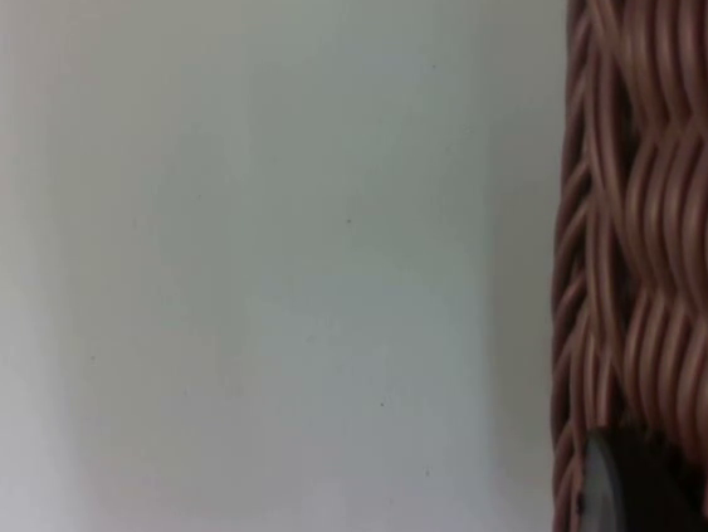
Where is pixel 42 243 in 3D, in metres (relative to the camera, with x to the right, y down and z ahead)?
(-0.090, -0.007, 0.226)

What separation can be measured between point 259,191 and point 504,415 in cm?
12.7

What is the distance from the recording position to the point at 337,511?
0.270m

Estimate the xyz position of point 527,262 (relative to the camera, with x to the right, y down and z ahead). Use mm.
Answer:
(66, -1, 292)

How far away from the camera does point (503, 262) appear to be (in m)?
0.288

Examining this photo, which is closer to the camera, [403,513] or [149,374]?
[149,374]

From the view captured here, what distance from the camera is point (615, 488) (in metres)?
0.119

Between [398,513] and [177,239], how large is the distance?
0.127 metres

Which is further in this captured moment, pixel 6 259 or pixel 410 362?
pixel 410 362

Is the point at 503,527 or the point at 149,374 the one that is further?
the point at 503,527

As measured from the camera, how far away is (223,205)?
24.5cm

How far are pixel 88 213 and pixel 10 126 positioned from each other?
0.031 metres

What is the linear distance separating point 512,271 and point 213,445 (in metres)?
0.125

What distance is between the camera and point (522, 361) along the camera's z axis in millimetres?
295

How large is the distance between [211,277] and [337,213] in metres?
0.047

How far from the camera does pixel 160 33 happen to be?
0.234m

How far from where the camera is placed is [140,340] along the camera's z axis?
9.39 inches

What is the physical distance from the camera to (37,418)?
0.752 feet

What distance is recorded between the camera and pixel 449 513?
28.8cm

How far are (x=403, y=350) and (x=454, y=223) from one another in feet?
0.161

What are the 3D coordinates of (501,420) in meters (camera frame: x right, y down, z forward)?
(0.056, 0.059, 0.292)
